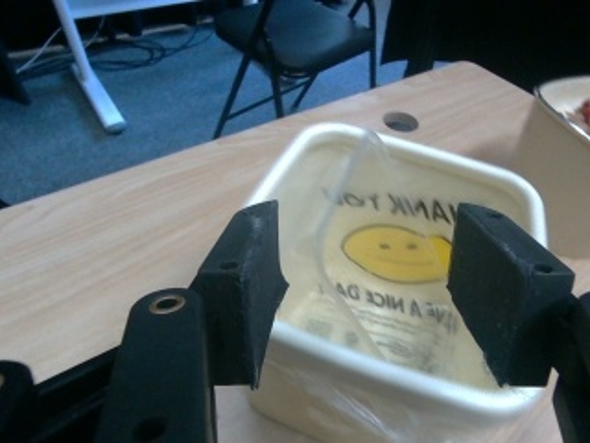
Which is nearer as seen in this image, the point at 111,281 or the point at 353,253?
the point at 353,253

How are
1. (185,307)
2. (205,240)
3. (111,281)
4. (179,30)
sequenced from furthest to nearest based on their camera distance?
(179,30), (205,240), (111,281), (185,307)

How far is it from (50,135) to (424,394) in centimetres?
166.7

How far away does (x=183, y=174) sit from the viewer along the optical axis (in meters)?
0.45

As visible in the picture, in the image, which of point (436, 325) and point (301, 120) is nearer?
point (436, 325)

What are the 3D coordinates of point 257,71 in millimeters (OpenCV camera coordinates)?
(-165, -674, 1815)

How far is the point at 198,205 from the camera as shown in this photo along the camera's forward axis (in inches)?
16.65

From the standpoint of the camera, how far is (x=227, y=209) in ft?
1.38

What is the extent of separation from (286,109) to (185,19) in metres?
0.93

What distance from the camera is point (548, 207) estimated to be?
0.37 metres

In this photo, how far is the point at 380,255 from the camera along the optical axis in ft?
1.06

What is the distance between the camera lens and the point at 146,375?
5.4 centimetres

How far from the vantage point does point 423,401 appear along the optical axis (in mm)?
156

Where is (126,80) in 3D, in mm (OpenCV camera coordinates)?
(-713, -601, 1767)

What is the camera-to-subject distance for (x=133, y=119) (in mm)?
1576

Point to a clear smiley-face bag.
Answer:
[389,257]

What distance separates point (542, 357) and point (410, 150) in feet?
0.67

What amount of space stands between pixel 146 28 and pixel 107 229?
1992mm
